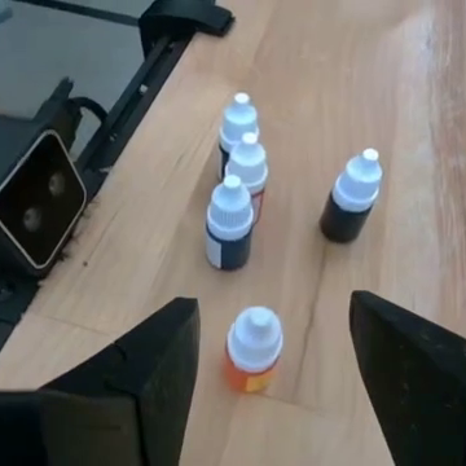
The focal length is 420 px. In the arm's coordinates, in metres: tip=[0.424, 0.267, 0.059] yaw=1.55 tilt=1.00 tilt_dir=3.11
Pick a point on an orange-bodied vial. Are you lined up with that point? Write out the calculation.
Orange-bodied vial: at (255, 332)
Spot straight below the gripper: (271, 336)
Offset right in the picture: about -0.004 m
Offset up in the picture: about 0.000 m
Picture right, in the arm's axes = (cos(yaw), sin(yaw)) = (cos(1.55), sin(1.55)) = (0.021, 1.000)
Picture up, in the arm's axes = (-sin(yaw), cos(yaw)) = (-1.000, 0.021)
Move = offset right * picture right + offset up * picture up = -0.004 * (0.021, 1.000) + 0.000 * (-1.000, 0.021) = (0.000, -0.004) m
New position = tip + move = (0.424, 0.267) + (0.000, -0.004) = (0.424, 0.263) m
Distance to move = sqrt(0.000^2 + (-0.004)^2) = 0.004 m
Lined up (within 0.02 m)? 0.004 < 0.02, so yes
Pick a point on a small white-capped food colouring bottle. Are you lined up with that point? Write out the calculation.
Small white-capped food colouring bottle: at (229, 214)
Spot straight below the gripper: (271, 336)
Offset right in the picture: about -0.012 m
Offset up in the picture: about 0.048 m
Picture right, in the arm's axes = (cos(yaw), sin(yaw)) = (cos(1.55), sin(1.55)) = (0.021, 1.000)
Picture up, in the arm's axes = (-sin(yaw), cos(yaw)) = (-1.000, 0.021)
Move = offset right * picture right + offset up * picture up = -0.012 * (0.021, 1.000) + 0.048 * (-1.000, 0.021) = (-0.048, -0.011) m
New position = tip + move = (0.424, 0.267) + (-0.048, -0.011) = (0.376, 0.256) m
Distance to move = sqrt((-0.048)^2 + (-0.011)^2) = 0.049 m
Lined up (within 0.02 m)? 0.049 >= 0.02, so no
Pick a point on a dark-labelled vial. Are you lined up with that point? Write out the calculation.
Dark-labelled vial: at (351, 201)
Spot straight below the gripper: (271, 336)
Offset right in the picture: about 0.037 m
Offset up in the picture: about 0.064 m
Picture right, in the arm's axes = (cos(yaw), sin(yaw)) = (cos(1.55), sin(1.55)) = (0.021, 1.000)
Picture up, in the arm's axes = (-sin(yaw), cos(yaw)) = (-1.000, 0.021)
Move = offset right * picture right + offset up * picture up = 0.037 * (0.021, 1.000) + 0.064 * (-1.000, 0.021) = (-0.063, 0.038) m
New position = tip + move = (0.424, 0.267) + (-0.063, 0.038) = (0.361, 0.305) m
Distance to move = sqrt((-0.063)^2 + 0.038^2) = 0.074 m
Lined up (within 0.02 m)? 0.074 >= 0.02, so no
